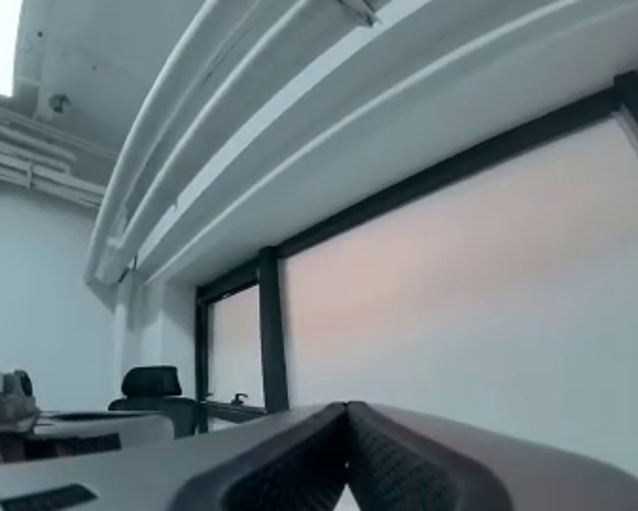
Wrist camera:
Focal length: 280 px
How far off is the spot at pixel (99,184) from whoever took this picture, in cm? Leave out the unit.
230.2

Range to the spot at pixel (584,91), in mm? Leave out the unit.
580

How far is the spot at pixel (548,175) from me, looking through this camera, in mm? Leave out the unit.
707

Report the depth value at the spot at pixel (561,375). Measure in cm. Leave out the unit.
58.3

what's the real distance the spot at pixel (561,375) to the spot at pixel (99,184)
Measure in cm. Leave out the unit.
331.6

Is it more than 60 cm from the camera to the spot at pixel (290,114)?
Yep.

